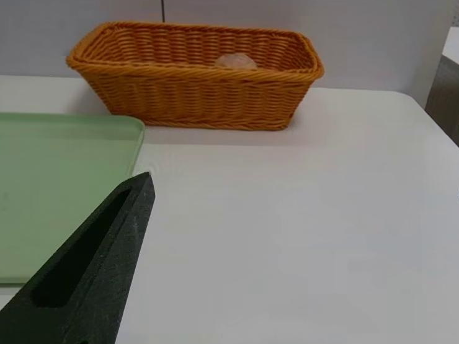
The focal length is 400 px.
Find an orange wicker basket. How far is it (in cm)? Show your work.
Position in the image: (195, 93)
Edges: (74, 69), (312, 82)
Size in the image = √((312 - 74)² + (82 - 69)²) = 238 px
Actual size ≈ 26.0 cm
Depth = focal length × actual size / size in the image = 400 × 26.0 / 238 = 43.7 cm
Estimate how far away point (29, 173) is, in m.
0.40
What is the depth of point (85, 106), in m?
0.54
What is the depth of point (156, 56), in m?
0.60
